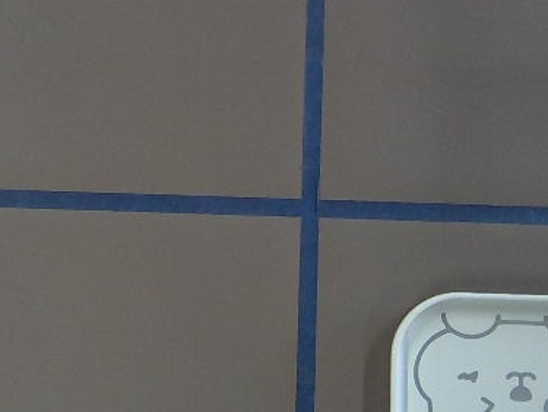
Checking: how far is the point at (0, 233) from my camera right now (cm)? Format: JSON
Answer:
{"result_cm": 35.5}
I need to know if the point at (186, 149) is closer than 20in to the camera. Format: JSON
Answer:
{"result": true}
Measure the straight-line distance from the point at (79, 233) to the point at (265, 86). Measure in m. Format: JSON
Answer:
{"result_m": 0.128}
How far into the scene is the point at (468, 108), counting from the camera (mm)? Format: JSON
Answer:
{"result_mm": 383}
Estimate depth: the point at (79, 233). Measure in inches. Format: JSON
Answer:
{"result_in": 14.1}
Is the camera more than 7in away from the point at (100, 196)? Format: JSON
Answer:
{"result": true}
